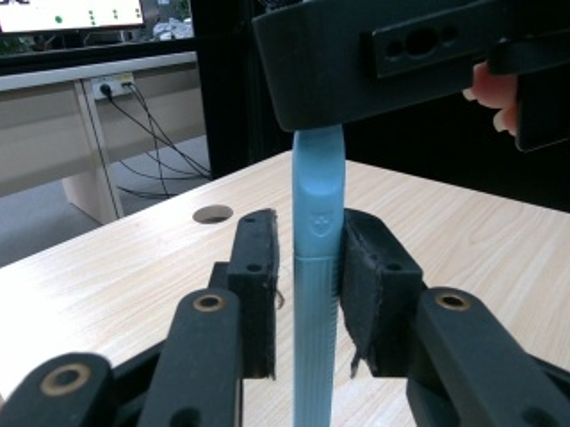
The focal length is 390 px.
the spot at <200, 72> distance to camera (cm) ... 125.3
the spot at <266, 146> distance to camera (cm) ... 138.0
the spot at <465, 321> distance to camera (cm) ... 6.6
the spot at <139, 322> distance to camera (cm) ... 31.7
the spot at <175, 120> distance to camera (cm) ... 157.6
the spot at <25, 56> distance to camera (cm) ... 88.5
